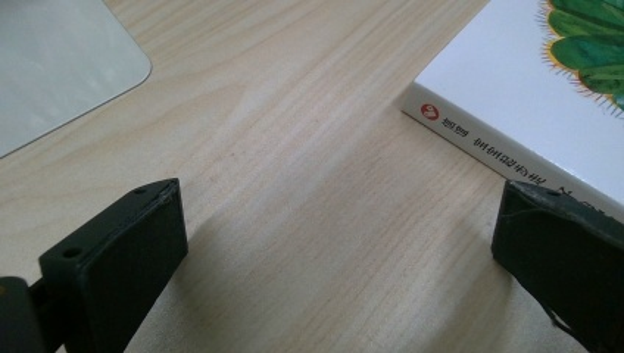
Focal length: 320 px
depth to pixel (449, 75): 105 millimetres.
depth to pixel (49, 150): 113 millimetres.
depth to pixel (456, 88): 103 millimetres.
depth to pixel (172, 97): 123 millimetres.
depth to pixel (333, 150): 112 millimetres.
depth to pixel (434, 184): 107 millimetres.
